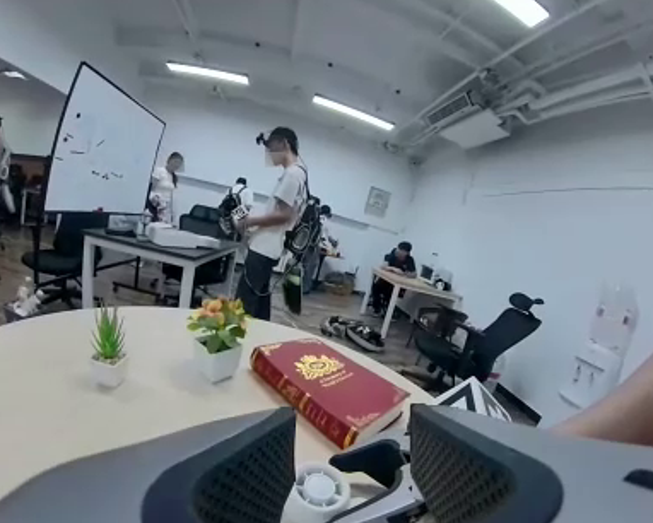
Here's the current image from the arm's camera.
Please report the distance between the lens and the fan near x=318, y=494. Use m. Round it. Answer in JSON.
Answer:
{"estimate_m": 0.21}
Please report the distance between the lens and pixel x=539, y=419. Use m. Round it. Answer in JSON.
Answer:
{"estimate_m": 1.56}
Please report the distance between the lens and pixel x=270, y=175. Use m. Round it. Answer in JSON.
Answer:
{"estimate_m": 4.71}
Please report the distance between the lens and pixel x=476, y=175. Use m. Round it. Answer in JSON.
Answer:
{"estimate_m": 3.26}
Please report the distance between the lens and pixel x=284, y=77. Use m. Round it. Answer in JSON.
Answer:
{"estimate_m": 3.59}
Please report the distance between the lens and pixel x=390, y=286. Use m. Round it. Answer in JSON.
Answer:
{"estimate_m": 3.90}
